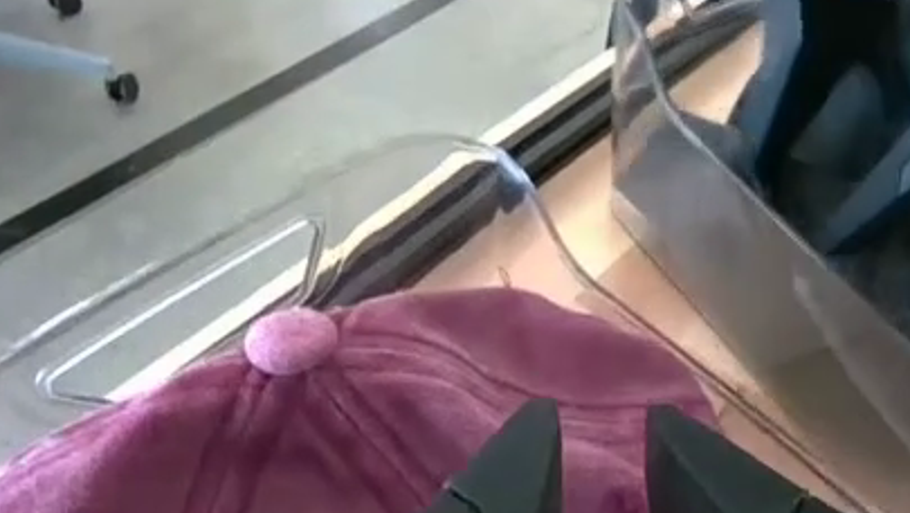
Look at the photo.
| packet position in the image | can't see any packet |
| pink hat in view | yes |
